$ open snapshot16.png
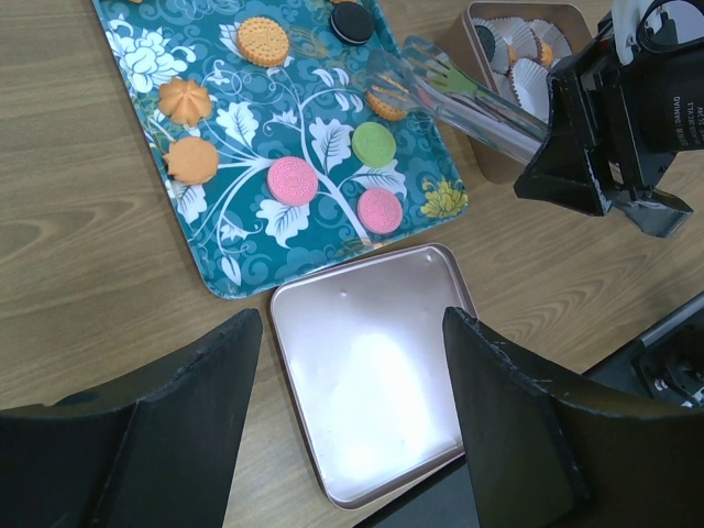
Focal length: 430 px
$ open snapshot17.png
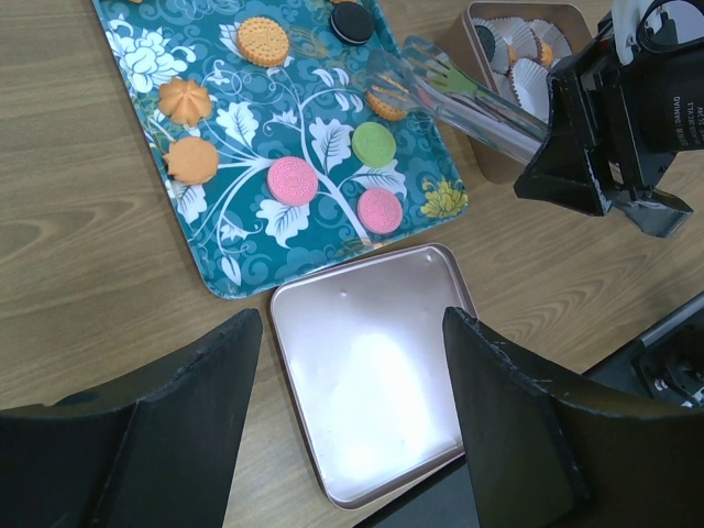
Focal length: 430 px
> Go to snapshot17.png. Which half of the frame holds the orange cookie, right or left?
left
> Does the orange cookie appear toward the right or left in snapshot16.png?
left
